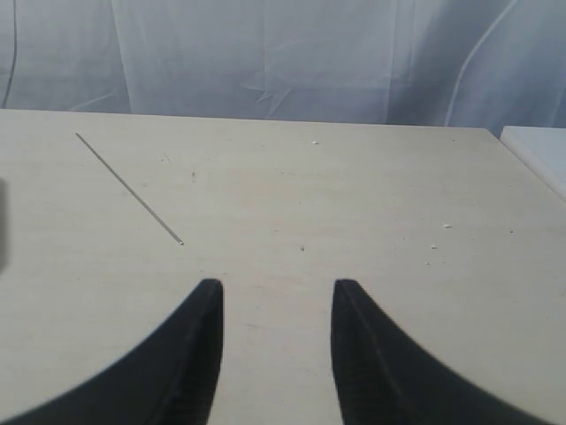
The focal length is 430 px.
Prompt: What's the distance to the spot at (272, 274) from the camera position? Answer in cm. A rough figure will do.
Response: ~39 cm

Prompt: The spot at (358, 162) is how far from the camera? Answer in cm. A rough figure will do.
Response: ~58 cm

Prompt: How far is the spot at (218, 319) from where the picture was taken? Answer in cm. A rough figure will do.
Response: ~11 cm

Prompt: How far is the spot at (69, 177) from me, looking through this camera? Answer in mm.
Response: ~502 mm

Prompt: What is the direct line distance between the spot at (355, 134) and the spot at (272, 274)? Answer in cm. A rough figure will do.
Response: ~33 cm

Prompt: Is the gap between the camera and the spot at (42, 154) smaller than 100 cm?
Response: yes

